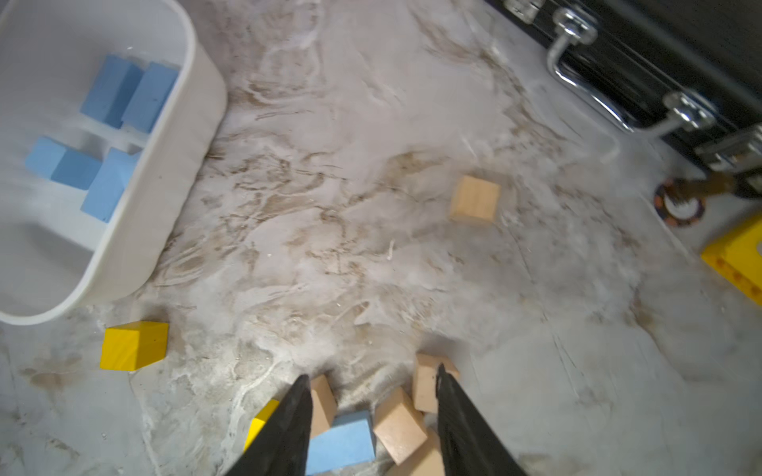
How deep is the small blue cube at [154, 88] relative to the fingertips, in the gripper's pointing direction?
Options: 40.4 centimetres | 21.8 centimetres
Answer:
21.8 centimetres
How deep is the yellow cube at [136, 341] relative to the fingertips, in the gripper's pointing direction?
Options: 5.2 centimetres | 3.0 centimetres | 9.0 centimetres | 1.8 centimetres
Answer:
9.0 centimetres
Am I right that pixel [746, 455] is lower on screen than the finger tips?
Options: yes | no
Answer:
yes
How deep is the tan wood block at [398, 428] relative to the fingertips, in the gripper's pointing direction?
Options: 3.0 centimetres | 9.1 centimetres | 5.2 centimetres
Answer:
5.2 centimetres
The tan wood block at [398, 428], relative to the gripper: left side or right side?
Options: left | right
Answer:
right
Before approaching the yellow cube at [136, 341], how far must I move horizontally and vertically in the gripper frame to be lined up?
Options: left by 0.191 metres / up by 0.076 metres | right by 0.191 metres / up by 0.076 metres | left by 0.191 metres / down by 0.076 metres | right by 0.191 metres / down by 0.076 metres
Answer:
left by 0.191 metres / down by 0.076 metres
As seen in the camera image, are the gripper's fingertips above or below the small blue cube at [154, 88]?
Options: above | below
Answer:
below
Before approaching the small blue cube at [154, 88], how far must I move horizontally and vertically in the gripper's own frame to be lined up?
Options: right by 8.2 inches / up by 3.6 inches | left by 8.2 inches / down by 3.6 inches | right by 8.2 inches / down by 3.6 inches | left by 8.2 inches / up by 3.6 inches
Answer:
left by 8.2 inches / up by 3.6 inches
